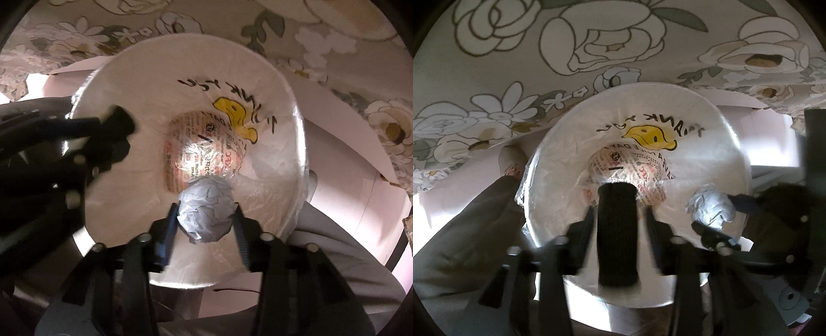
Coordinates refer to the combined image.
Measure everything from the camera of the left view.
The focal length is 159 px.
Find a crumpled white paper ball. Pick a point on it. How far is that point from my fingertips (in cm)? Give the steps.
Where the fingertips would meet: pixel (205, 213), depth ≈ 12.9 cm
Crumpled white paper ball: pixel (206, 209), depth ≈ 9.5 cm
Ahead = object depth - fingertip depth = 9.5 - 12.9 = -3.4 cm
Right of the fingertips ≈ 0.0 cm
Down from the fingertips ≈ -1.2 cm
Total distance = sqrt(ahead^2 + right^2 + down^2) = sqrt((-3.4)^2 + 0.0^2 + (-1.2)^2) = 3.6 cm
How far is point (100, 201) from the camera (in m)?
0.174
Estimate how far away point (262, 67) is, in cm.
10.4
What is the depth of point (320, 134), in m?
0.319
